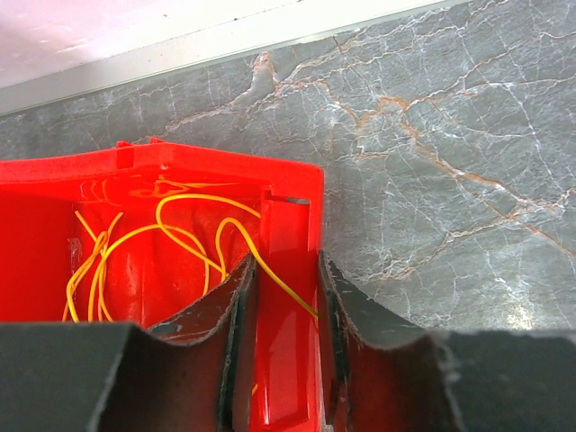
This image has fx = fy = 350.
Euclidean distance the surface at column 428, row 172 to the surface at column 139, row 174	12.4 centimetres.
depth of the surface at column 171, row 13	20.6 centimetres.
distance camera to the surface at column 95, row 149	22.3 centimetres.
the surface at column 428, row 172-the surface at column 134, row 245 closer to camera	The surface at column 428, row 172.
